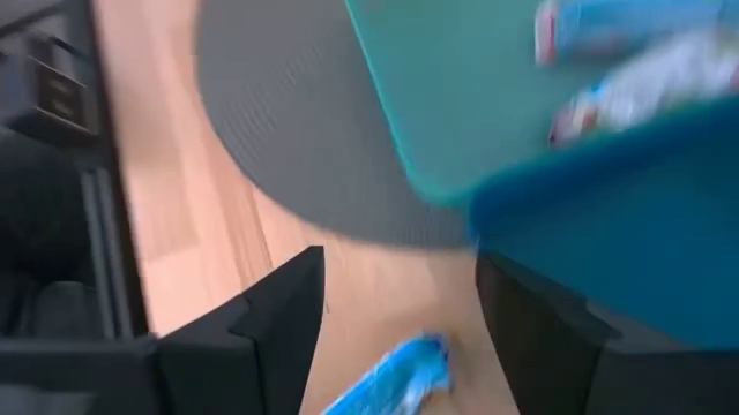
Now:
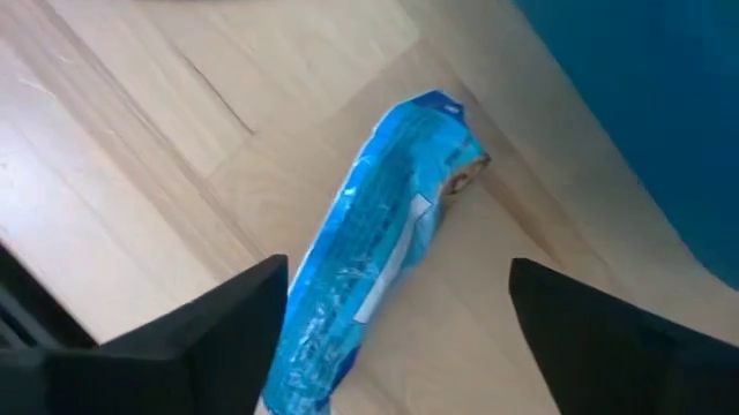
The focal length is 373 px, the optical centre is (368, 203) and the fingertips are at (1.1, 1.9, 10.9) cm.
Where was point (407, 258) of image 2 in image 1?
out of view
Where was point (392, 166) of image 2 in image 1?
[400, 374]
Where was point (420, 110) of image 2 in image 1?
[425, 347]
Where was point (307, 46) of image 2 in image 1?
[377, 277]
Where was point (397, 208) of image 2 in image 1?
[395, 397]
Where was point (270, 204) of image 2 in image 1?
[325, 363]
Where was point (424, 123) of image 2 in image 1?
[424, 356]
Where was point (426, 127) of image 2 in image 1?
[425, 357]
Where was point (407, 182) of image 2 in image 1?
[406, 383]
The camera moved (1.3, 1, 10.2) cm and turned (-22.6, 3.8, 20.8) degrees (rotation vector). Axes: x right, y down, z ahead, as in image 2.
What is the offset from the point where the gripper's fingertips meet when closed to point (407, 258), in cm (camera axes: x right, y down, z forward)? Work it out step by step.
Match in image 1: out of view, so can't triangulate
Depth by eye: about 12.4 cm
Right of the camera = (x - centre x) * depth / focal length = (407 - 368) * 12.4 / 373 = 1.3 cm
Down from the camera = (y - centre y) * depth / focal length = (258 - 203) * 12.4 / 373 = 1.8 cm
Offset = (right, down, depth) - fingertips = (1.3, 1.8, 12.4) - (1.1, 1.9, 10.9) = (0.2, -0.1, 1.5) cm
If I closed now, would that point be between the fingertips? maybe
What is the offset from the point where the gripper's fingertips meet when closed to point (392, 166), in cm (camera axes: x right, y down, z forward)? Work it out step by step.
Match in image 1: (400, 374)
Lens distortion: small, but the point shifts too little to triangulate reliably
Depth by eye: about 11.3 cm
Right of the camera = (x - centre x) * depth / focal length = (392 - 368) * 11.3 / 373 = 0.7 cm
Down from the camera = (y - centre y) * depth / focal length = (166 - 203) * 11.3 / 373 = -1.1 cm
Offset = (right, down, depth) - fingertips = (0.7, -1.1, 11.3) - (1.1, 1.9, 10.9) = (-0.4, -3.0, 0.4) cm
If I closed now, would that point be between the fingertips? no
